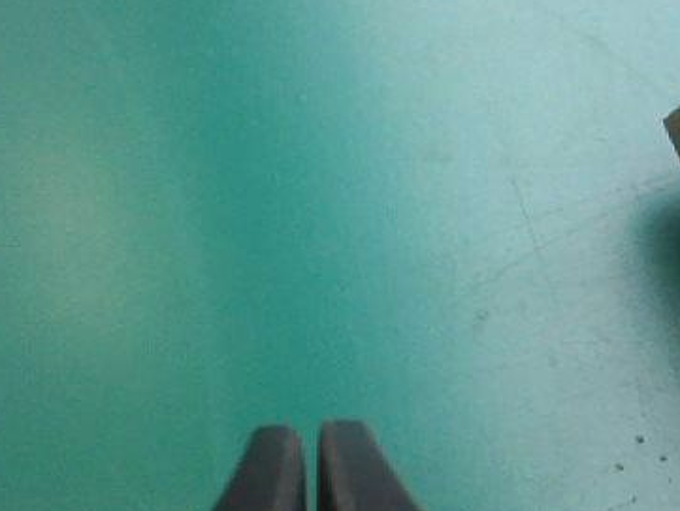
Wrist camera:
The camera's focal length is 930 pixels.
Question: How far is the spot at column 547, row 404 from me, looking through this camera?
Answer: about 38.7 centimetres

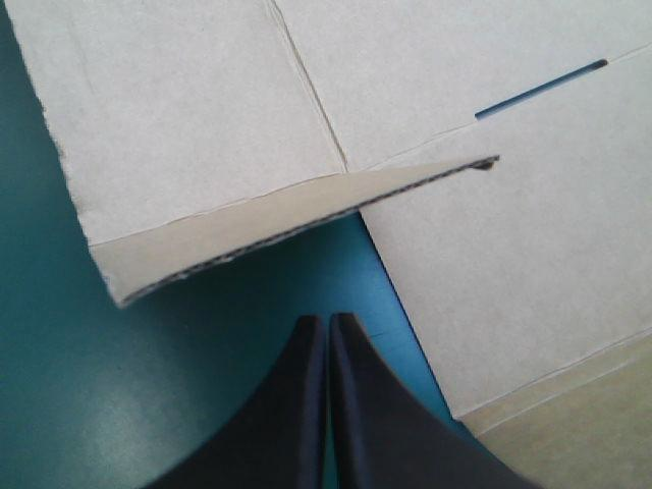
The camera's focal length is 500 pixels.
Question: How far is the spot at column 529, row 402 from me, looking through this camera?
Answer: about 18.9 centimetres

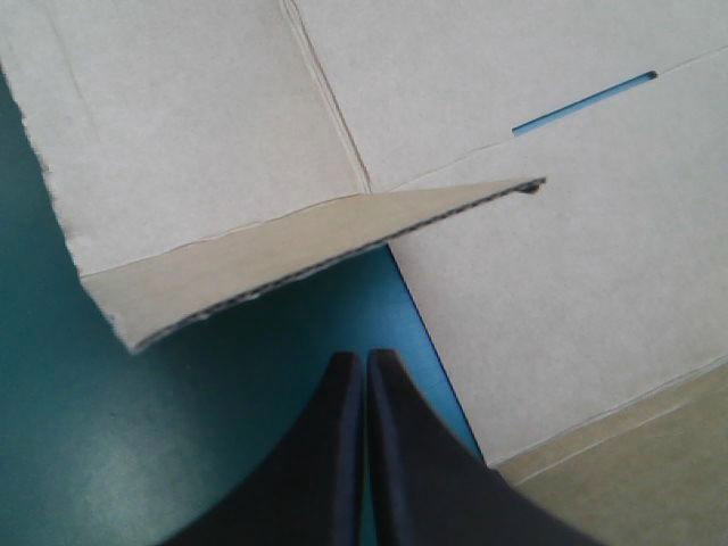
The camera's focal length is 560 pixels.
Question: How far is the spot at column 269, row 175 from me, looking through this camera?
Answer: about 20.7 centimetres

